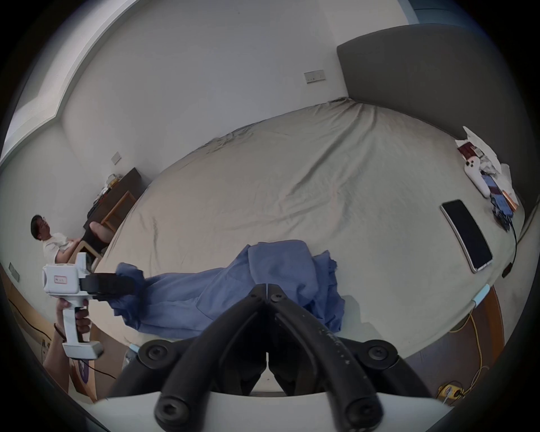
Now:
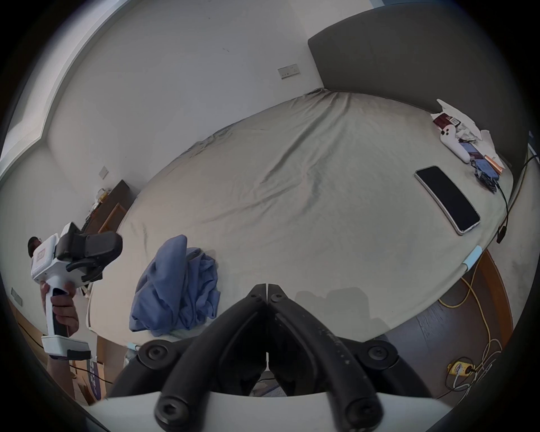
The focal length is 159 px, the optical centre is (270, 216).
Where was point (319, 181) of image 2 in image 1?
[350, 203]
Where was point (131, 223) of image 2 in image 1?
[140, 214]
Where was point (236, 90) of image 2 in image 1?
[260, 90]
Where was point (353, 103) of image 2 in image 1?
[380, 119]
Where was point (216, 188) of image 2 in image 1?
[237, 193]
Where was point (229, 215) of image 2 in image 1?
[252, 227]
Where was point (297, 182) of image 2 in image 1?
[326, 200]
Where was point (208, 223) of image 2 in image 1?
[228, 231]
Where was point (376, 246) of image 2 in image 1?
[401, 279]
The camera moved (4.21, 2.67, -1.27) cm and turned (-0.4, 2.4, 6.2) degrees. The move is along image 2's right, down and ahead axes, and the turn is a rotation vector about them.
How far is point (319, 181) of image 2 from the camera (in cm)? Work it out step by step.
Same point in image 1: (350, 203)
Lens distortion: too large to triangulate
Depth ≈ 31.5 cm
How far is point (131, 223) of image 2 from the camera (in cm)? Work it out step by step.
Same point in image 1: (140, 214)
Lens distortion: too large to triangulate
Depth ≈ 72.6 cm
